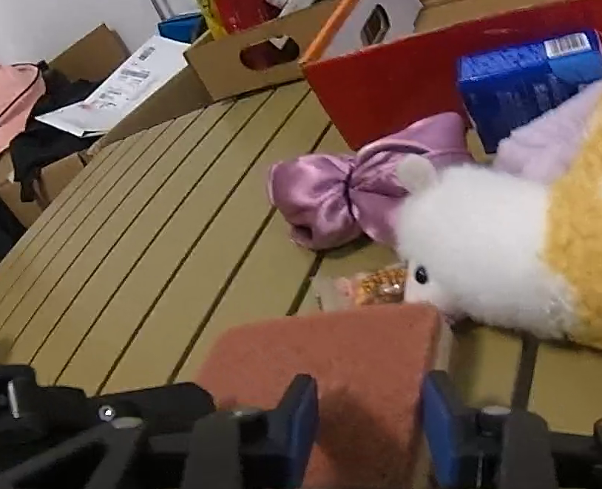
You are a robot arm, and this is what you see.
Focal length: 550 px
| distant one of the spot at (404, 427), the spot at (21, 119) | the spot at (21, 119) |
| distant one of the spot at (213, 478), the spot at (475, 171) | the spot at (475, 171) |
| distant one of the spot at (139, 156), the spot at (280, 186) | the spot at (139, 156) |
